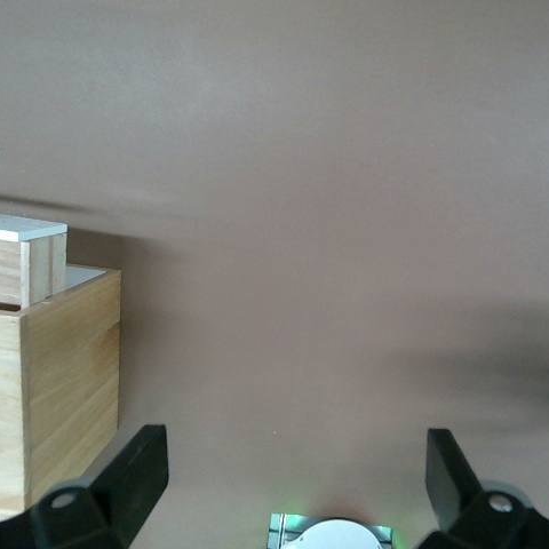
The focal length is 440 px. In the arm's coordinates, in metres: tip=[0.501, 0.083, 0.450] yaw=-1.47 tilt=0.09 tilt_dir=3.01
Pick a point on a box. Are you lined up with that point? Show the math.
Box: pixel (42, 378)
Going straight down, the gripper lands at: (325, 253)
Offset right in the picture ~ -0.289 m
Offset up in the picture ~ -0.099 m
Picture right, in the arm's axes = (cos(yaw), sin(yaw)) = (cos(-1.47), sin(-1.47)) = (0.101, -0.995)
Picture up, in the arm's axes = (-sin(yaw), cos(yaw)) = (0.995, 0.101)
Move = offset right * picture right + offset up * picture up = -0.289 * (0.101, -0.995) + (-0.099) * (0.995, 0.101) = (-0.128, 0.278) m
New position = tip + move = (0.501, 0.083) + (-0.128, 0.278) = (0.373, 0.361) m
Distance to move = sqrt((-0.128)**2 + 0.278**2) = 0.306 m
Lined up (within 0.02 m)? 0.306 >= 0.02, so no
